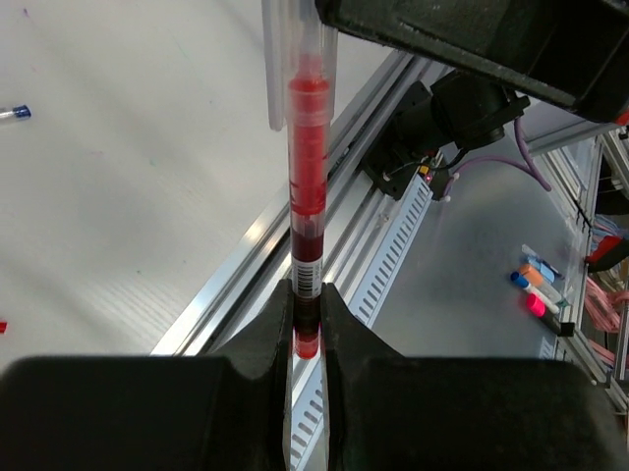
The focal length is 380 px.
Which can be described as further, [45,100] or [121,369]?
[45,100]

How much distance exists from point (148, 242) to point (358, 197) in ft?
0.780

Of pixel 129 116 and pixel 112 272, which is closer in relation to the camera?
pixel 112 272

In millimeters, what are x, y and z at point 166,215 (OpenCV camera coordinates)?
(-121, -19, 311)

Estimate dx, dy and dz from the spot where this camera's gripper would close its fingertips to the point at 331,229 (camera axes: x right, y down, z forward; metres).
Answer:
(0.019, -0.030, 0.263)

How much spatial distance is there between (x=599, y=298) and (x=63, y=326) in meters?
2.362

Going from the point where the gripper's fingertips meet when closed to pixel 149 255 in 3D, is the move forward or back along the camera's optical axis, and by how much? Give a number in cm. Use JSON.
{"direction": "forward", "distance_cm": 14.8}

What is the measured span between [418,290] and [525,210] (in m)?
0.355

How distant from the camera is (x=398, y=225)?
1.562 feet

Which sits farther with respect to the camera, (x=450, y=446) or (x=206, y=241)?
(x=206, y=241)

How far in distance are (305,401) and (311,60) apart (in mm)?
335

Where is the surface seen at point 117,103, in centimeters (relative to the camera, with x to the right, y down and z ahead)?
(-15.9, -10.9, 30.4)

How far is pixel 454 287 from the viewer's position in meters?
0.521

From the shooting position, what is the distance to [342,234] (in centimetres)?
42.1

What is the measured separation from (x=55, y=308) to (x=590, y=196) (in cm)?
108.4

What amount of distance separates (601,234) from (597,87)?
3.035 ft

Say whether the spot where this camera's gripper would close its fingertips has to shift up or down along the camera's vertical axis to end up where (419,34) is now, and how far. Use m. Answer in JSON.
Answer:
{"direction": "up", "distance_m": 0.061}

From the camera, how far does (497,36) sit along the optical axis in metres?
0.090

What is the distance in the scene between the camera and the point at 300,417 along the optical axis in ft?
1.138

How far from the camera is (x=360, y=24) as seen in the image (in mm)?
70

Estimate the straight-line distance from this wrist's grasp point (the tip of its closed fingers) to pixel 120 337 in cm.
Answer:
19.4

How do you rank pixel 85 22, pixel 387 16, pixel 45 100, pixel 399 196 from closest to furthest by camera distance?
pixel 387 16, pixel 45 100, pixel 85 22, pixel 399 196

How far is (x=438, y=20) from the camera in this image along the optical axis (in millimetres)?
79

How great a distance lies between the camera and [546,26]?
97 millimetres

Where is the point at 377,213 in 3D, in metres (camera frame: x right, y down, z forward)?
(0.074, -0.031, 0.458)

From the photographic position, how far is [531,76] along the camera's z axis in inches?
4.07

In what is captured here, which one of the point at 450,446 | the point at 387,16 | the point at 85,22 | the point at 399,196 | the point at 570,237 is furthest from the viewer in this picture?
the point at 570,237
